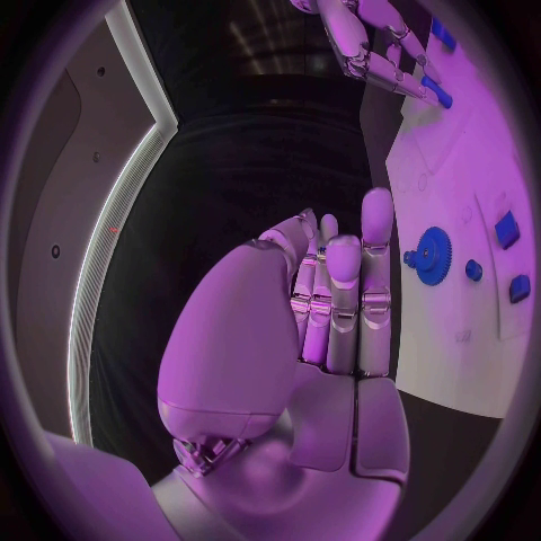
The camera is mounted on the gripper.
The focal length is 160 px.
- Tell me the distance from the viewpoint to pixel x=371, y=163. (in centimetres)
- 34.7 centimetres, roughly.
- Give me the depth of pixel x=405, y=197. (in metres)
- It's roughly 0.209 metres from the lens.
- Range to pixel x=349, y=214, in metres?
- About 0.676 metres.
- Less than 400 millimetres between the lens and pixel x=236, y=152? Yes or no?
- No
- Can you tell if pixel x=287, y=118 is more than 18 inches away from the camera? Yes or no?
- Yes
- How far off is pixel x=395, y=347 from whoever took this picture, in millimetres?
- Somewhere near 201 millimetres.
